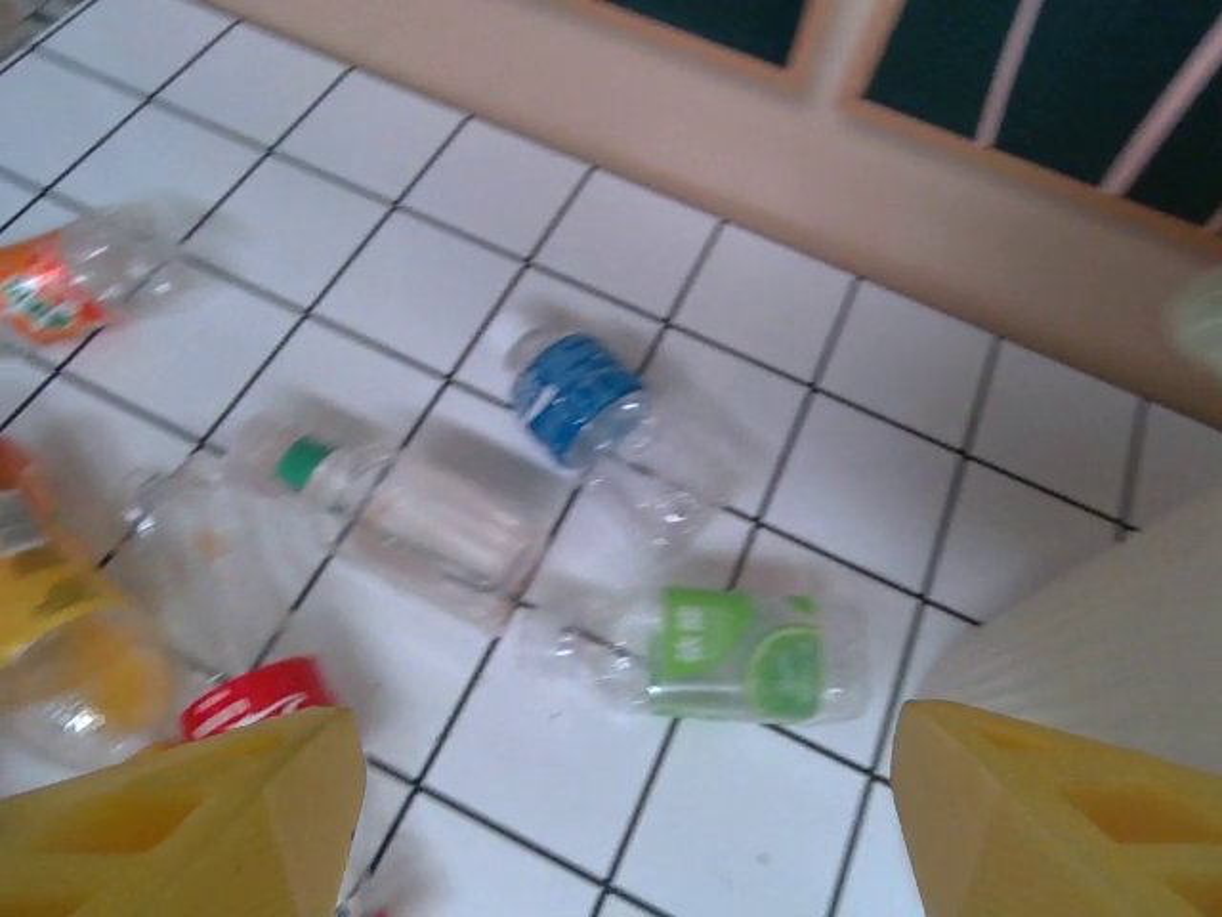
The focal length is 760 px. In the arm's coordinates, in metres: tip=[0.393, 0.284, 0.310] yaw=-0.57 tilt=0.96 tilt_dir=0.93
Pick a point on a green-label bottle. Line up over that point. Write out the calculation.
Green-label bottle: at (736, 656)
Spot straight below the gripper: (567, 840)
Error right in the picture ≈ 0.073 m
Error up in the picture ≈ 0.072 m
Picture right, in the arm's axes = (cos(yaw), sin(yaw)) = (cos(-0.57), sin(-0.57)) = (0.842, -0.540)
Picture up, in the arm's axes = (-sin(yaw), cos(yaw)) = (0.540, 0.842)
Move = error right × picture right + error up × picture up = 0.073 × (0.842, -0.540) + 0.072 × (0.540, 0.842) = (0.100, 0.021) m
Target = tip + move = (0.393, 0.284) + (0.100, 0.021) = (0.493, 0.305) m
Distance to move = √(0.100² + 0.021²) = 0.102 m
Lined up before the move (within 0.02 m)? 0.102 ≥ 0.02, so no
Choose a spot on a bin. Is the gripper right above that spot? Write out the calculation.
Bin: at (1108, 633)
Spot straight below the gripper: (567, 840)
Error right in the picture ≈ 0.172 m
Error up in the picture ≈ 0.052 m
Picture right, in the arm's axes = (cos(yaw), sin(yaw)) = (cos(-0.57), sin(-0.57)) = (0.842, -0.540)
Picture up, in the arm's axes = (-sin(yaw), cos(yaw)) = (0.540, 0.842)
Move = error right × picture right + error up × picture up = 0.172 × (0.842, -0.540) + 0.052 × (0.540, 0.842) = (0.173, -0.049) m
Target = tip + move = (0.393, 0.284) + (0.173, -0.049) = (0.566, 0.235) m
Distance to move = √(0.173² + (-0.049)²) = 0.180 m
Lined up (within 0.02 m)? 0.180 ≥ 0.02, so no
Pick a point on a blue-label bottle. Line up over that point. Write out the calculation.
Blue-label bottle: at (583, 402)
Spot straight below the gripper: (567, 840)
Error right in the picture ≈ 0.004 m
Error up in the picture ≈ 0.196 m
Picture right, in the arm's axes = (cos(yaw), sin(yaw)) = (cos(-0.57), sin(-0.57)) = (0.842, -0.540)
Picture up, in the arm's axes = (-sin(yaw), cos(yaw)) = (0.540, 0.842)
Move = error right × picture right + error up × picture up = 0.004 × (0.842, -0.540) + 0.196 × (0.540, 0.842) = (0.109, 0.163) m
Target = tip + move = (0.393, 0.284) + (0.109, 0.163) = (0.502, 0.447) m
Distance to move = √(0.109² + 0.163²) = 0.196 m
Lined up before the move (within 0.02 m)? 0.196 ≥ 0.02, so no
